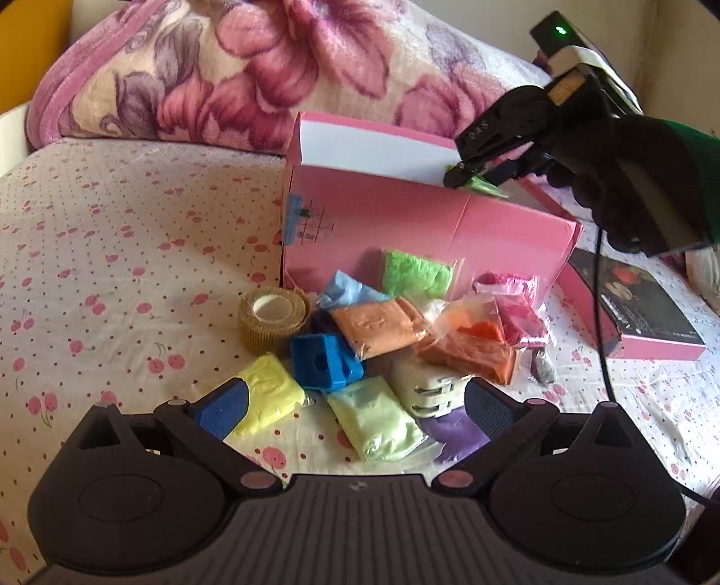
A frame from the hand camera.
Tell me the distance between the camera and the surface at x=348, y=179. I need it in centimeters. Roughly is fine.
Answer:
22 centimetres
What distance separates the surface at x=416, y=92 from the camera, in centimeters? Roughly is fine.
Answer:
46 centimetres
Estimate the camera's range to the surface at x=364, y=345. I need it in centimeters. Roughly is fine.
Answer:
19 centimetres
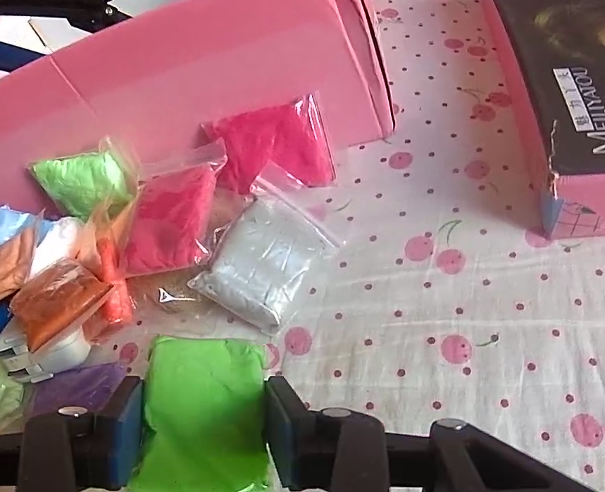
Tell me the distance between the camera and the surface at x=427, y=284. I need it in centimeters. Roughly is fine.
Answer:
21 centimetres
What distance separates the surface at x=51, y=432 from the camera, in centimeters? Roughly is fine.
Answer:
8 centimetres
Estimate the camera's range to the surface at x=415, y=9. I need it in centimeters. Roughly is fine.
Answer:
35 centimetres
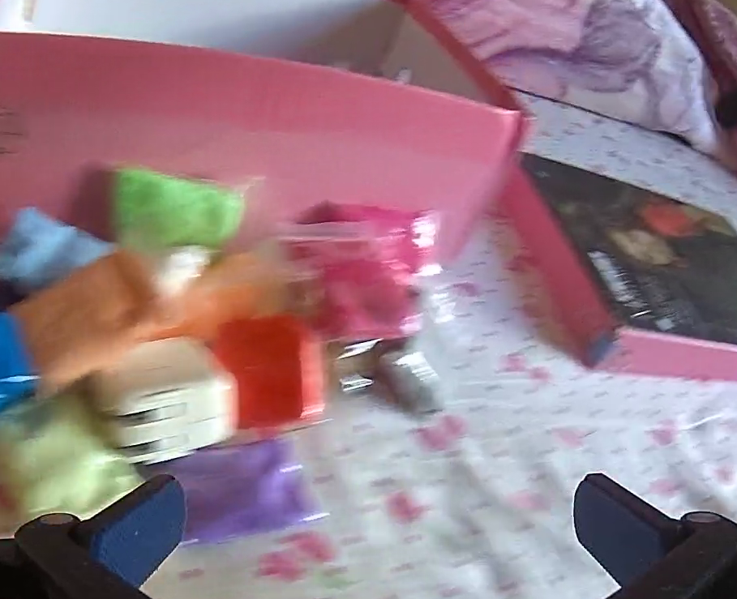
Tell me the distance between the camera and the surface at x=472, y=297. I need it in centimeters. Roughly is fine.
Answer:
35 centimetres
What distance separates the surface at x=710, y=318 from the camera, in centimeters? Roughly is fine.
Answer:
37 centimetres
Estimate the camera's range to the surface at x=552, y=349. I need it in centimeters. Roughly is fine.
Answer:
34 centimetres
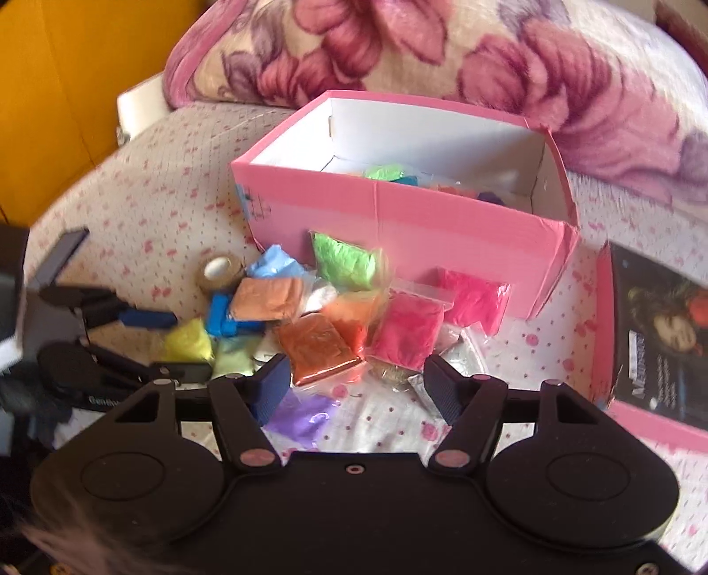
Tell me the distance between the camera and the surface at x=468, y=120. I need it in centimeters. Roughly is fine.
Answer:
33 centimetres
What distance separates the surface at x=211, y=327 from the camera, in centimeters? Roughly is fine.
Answer:
24 centimetres
Estimate the camera's range to the surface at x=498, y=250. I need it in centimeters. Roughly is fine.
Answer:
22 centimetres
